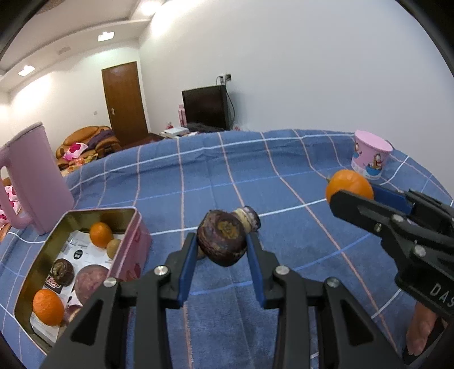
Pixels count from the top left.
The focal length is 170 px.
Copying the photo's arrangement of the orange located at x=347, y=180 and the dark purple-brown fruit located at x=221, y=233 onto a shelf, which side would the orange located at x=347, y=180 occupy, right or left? right
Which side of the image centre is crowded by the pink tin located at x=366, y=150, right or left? right
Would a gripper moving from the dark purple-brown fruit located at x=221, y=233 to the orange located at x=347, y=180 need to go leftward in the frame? no
